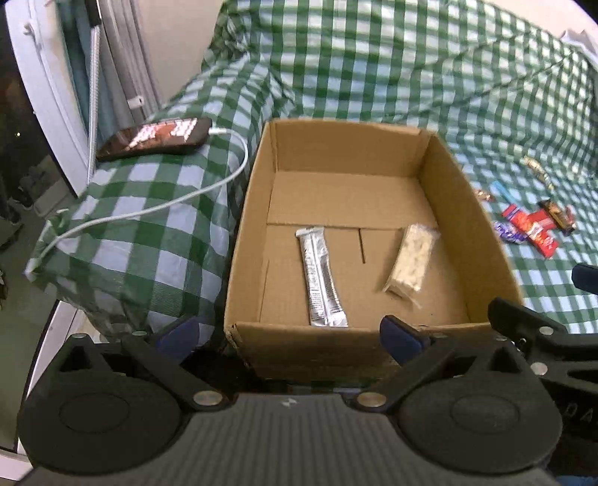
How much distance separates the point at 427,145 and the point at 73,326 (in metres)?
1.191

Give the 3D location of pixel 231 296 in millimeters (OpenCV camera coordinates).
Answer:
(-48, 37, 216)

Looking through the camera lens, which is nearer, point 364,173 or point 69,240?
point 69,240

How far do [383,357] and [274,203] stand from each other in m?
0.277

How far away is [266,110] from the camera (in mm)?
517

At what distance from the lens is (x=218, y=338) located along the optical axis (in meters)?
0.300

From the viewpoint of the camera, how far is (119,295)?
0.656ft

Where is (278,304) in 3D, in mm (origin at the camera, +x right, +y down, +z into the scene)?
(-14, 64, 319)

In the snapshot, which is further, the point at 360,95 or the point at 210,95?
the point at 360,95

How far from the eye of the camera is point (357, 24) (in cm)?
49.7

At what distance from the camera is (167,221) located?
0.829 ft

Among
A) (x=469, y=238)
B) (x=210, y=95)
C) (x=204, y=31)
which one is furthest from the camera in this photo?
(x=204, y=31)

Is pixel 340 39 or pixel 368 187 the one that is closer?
pixel 368 187

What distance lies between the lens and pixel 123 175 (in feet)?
0.889

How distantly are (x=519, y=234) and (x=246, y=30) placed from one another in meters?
0.772

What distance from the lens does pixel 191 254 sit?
264 mm

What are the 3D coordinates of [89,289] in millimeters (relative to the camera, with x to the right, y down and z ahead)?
(-180, 36, 199)

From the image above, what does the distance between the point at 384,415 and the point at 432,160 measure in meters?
0.450

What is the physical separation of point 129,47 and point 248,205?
0.816 meters

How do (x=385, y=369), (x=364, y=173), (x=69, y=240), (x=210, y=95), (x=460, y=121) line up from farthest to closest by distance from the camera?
(x=460, y=121) > (x=364, y=173) > (x=210, y=95) > (x=385, y=369) > (x=69, y=240)

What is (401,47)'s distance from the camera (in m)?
0.512

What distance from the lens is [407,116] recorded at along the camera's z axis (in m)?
0.584

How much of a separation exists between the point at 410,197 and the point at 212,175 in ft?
1.037
